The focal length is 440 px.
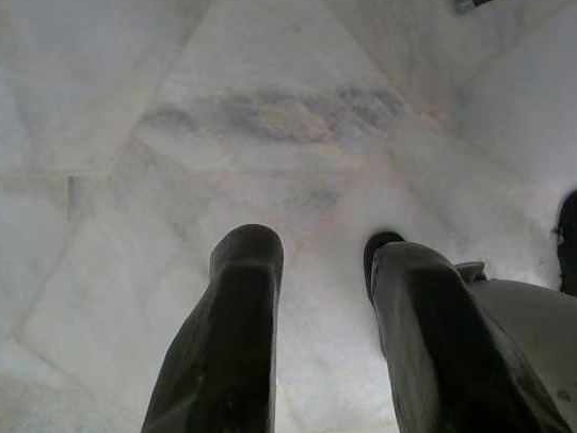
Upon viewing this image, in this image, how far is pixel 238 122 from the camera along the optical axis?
64.6 cm

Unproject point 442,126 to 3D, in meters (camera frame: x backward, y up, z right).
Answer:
(-0.621, 0.130, 0.221)

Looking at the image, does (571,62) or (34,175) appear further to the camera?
(34,175)

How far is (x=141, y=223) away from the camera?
676mm

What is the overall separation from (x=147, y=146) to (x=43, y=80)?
0.691 feet

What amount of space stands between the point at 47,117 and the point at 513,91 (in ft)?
2.315

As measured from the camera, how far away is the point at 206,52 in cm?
64.5

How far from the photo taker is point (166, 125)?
659 mm

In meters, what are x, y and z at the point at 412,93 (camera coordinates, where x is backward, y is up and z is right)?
(-0.622, 0.178, 0.179)

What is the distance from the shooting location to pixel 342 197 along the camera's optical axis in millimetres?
640

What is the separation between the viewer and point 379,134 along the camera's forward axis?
63.0cm

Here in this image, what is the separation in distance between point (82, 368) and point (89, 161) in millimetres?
332

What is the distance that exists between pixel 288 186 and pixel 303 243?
8.9 centimetres

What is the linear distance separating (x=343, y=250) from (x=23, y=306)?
0.522 m

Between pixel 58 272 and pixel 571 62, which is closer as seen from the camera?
pixel 571 62

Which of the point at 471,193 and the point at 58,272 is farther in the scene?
the point at 58,272

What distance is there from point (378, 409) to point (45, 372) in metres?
0.533

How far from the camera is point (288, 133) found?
64.0 cm

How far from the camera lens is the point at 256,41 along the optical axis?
63.5cm

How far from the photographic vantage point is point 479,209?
24.60 inches

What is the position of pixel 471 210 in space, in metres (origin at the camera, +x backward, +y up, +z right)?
(-0.626, 0.009, 0.265)
